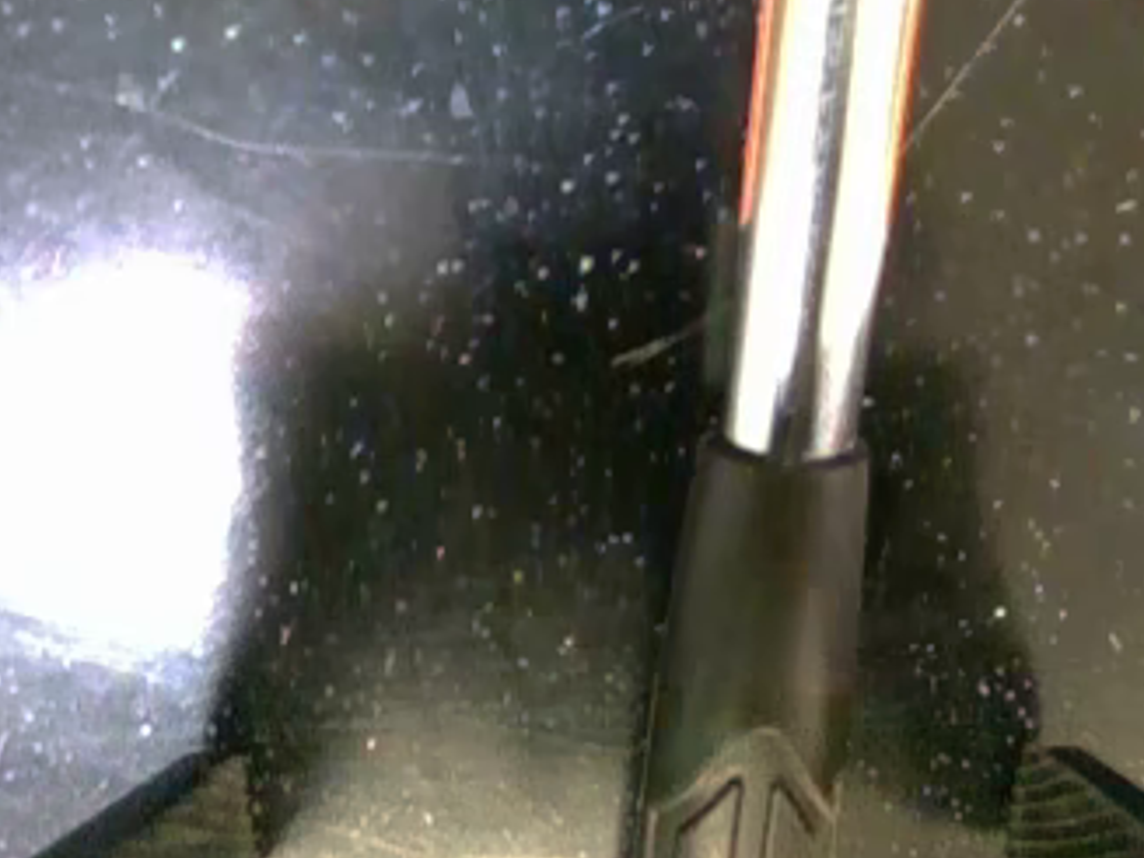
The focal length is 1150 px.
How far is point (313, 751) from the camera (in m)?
0.096
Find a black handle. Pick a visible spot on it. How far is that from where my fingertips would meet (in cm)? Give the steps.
Where the fingertips would meet: at (637, 770), depth ~ 9.9 cm
Black handle: at (760, 653), depth ~ 8.7 cm
Ahead = object depth - fingertip depth = 8.7 - 9.9 = -1.2 cm
Right of the fingertips ~ 0.9 cm
Down from the fingertips ~ -1.3 cm
Total distance = sqrt(ahead**2 + right**2 + down**2) = sqrt((-1.2)**2 + 0.9**2 + (-1.3)**2) = 2.0 cm
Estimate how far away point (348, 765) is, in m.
0.096
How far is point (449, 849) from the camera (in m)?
0.099
